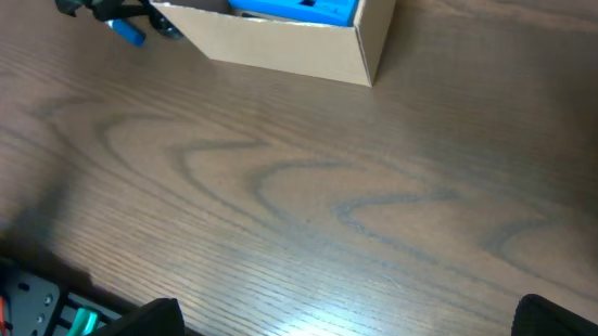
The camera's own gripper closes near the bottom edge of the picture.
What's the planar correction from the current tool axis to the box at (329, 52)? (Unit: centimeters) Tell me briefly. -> Just 1.4 centimeters to the left and 5.6 centimeters up.
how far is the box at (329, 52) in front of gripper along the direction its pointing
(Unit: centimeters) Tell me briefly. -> 25.5 centimeters forward.
